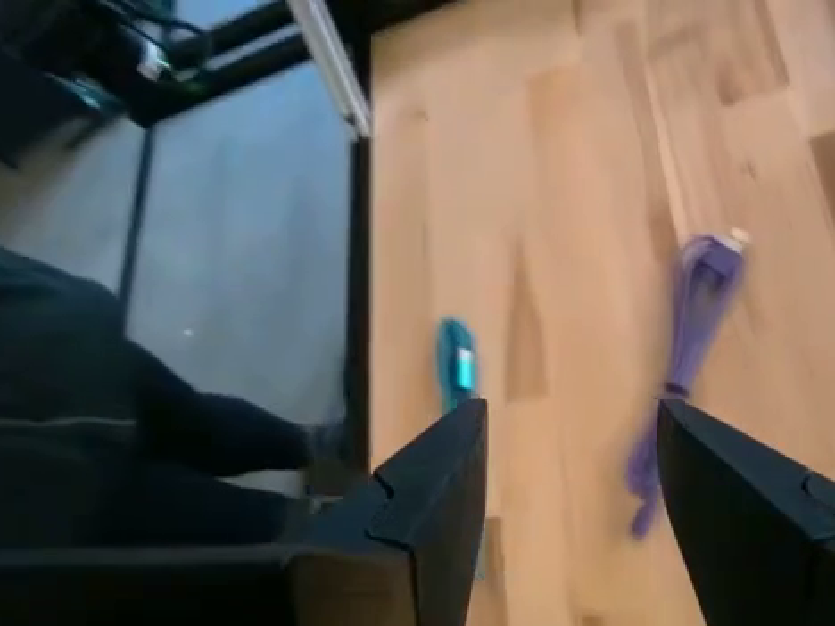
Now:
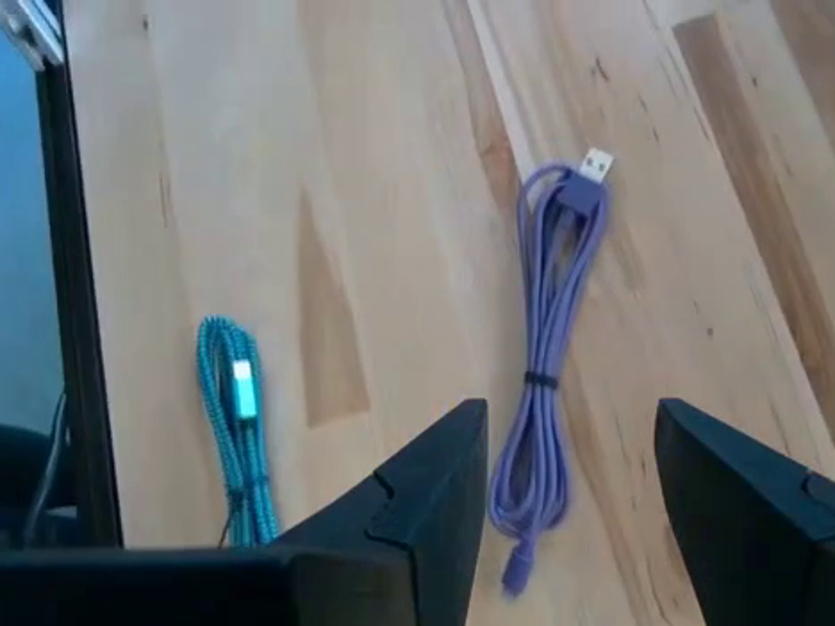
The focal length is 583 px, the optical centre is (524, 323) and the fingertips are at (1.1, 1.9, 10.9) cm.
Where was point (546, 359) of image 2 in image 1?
[682, 375]
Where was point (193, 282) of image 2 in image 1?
[437, 292]
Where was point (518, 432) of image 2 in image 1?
[655, 423]
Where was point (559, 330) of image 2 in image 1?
[694, 356]
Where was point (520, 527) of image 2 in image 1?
[646, 491]
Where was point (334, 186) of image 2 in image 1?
[541, 238]
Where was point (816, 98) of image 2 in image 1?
out of view
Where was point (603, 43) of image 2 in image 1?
[754, 150]
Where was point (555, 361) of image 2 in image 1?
[688, 377]
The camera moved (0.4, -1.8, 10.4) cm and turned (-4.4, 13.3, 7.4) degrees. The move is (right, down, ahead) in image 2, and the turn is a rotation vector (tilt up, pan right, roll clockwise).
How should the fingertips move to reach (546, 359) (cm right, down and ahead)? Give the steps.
Same point in image 1: (682, 375)
Lens distortion: small
Corrected for the turn = (682, 375) rotated by (4.4, -13.3, -7.4) degrees = (545, 318)
Disparity in y = 318 - 359 = -41 px
Pixels from centre = 318 - 323 = -5 px
Depth = (focal length · move down - pixels from centre · move ahead) / disparity = (583 · (-1.8) - (-5) · 10.4) / (-41) = (-1049.4 - (-52)) / (-41) = -997.4 / (-41) = 24.3 cm
Right of the camera = (x - centre x) · depth / focal length = (546 - 524) · 24.3 / 583 = 0.9 cm
Down from the camera = (y - centre y) · depth / focal length = (359 - 323) · 24.3 / 583 = 1.5 cm
From the fingertips = (right, down, depth) - fingertips = (0.9, 1.5, 24.3) - (1.1, 1.9, 10.9) = (-0.2, -0.4, 13.4) cm
If I closed now, would that point be between the fingertips? no
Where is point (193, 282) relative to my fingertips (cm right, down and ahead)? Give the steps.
Same point in image 1: (437, 292)
Lens distortion: small
Corrected for the turn = (437, 292) rotated by (4.4, -13.3, -7.4) degrees = (284, 265)
Disparity in x = 284 - 193 = 91 px
Pixels from centre = 284 - 524 = -240 px
Depth = (focal length · move right - pixels from centre · move ahead) / disparity = (583 · 0.4 - (-240) · 10.4) / 91 = (233.2 - (-2496)) / 91 = 2729.2 / 91 = 30.0 cm
Right of the camera ≈ -17.2 cm
Down from the camera ≈ -2.1 cm
From the fingertips = (right, down, depth) - fingertips = (-17.2, -2.1, 30.0) - (1.1, 1.9, 10.9) = (-18.3, -4.0, 19.1) cm
If I closed now, would that point be between the fingertips? no
